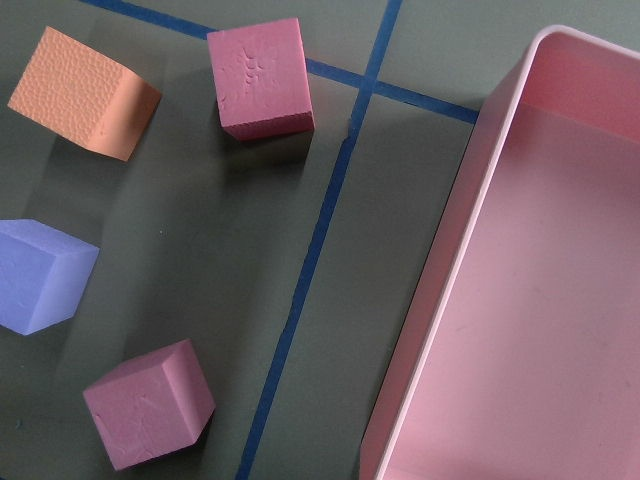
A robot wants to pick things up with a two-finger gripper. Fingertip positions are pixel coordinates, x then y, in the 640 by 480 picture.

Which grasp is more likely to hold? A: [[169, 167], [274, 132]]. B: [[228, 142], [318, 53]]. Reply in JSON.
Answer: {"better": "B", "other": "finger_hits_object"}

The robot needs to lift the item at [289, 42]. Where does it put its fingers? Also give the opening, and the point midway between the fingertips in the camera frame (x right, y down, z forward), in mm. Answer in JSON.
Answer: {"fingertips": [[209, 96], [323, 77]], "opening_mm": 83, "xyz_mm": [-39, -109, 330]}

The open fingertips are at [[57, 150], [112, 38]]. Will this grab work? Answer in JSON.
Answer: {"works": true}

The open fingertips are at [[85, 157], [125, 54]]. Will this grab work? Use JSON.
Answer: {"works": true}

